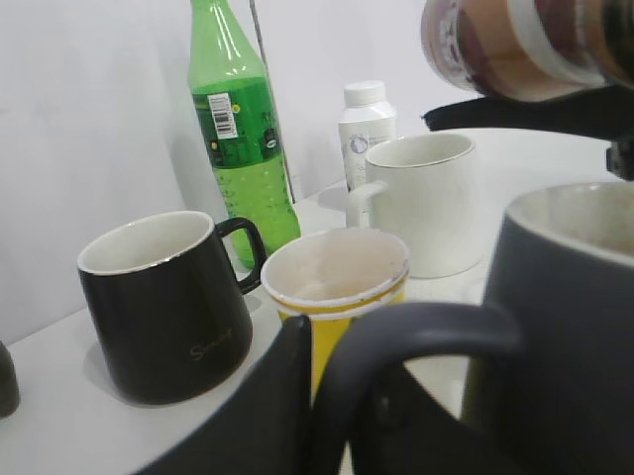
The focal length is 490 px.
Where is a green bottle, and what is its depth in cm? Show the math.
Location: (228, 73)
Endpoints: (203, 133), (276, 115)
Size in the image = √((276 - 203)² + (133 - 115)²) = 75 px
Actual size ≈ 5.9 cm
Distance from the camera = focal length · actual size / size in the image = 490 · 5.9 / 75 = 38.5 cm
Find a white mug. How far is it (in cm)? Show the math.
Location: (421, 190)
Endpoints: (347, 209), (479, 203)
Size in the image = √((479 - 347)² + (209 - 203)²) = 132 px
Actual size ≈ 9.8 cm
Distance from the camera = focal length · actual size / size in the image = 490 · 9.8 / 132 = 36.4 cm
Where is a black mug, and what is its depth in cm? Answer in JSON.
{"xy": [163, 292], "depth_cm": 26.2}
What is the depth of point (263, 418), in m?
0.075
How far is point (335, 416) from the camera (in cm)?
8.4
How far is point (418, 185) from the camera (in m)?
0.338
